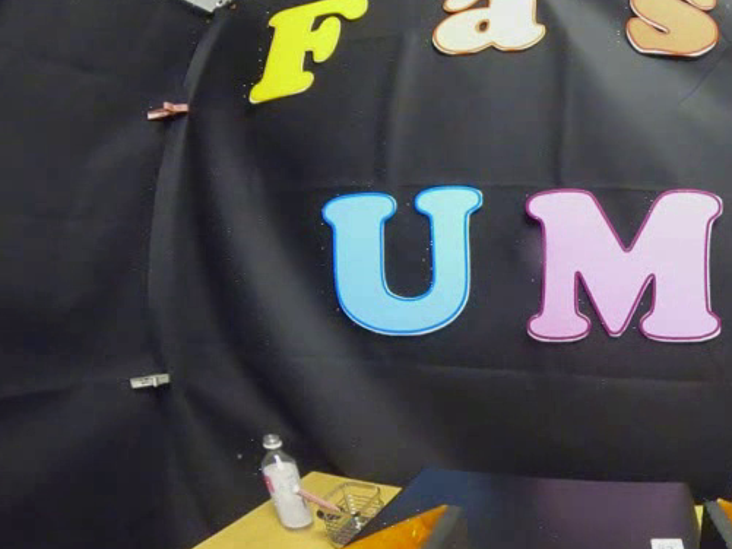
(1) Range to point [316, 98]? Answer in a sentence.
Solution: Point [316, 98] sits 1010 millimeters from the camera.
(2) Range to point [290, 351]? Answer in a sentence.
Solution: Point [290, 351] sits 987 millimeters from the camera.
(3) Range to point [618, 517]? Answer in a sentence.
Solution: Point [618, 517] sits 351 millimeters from the camera.
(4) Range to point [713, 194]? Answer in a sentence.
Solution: Point [713, 194] sits 675 millimeters from the camera.
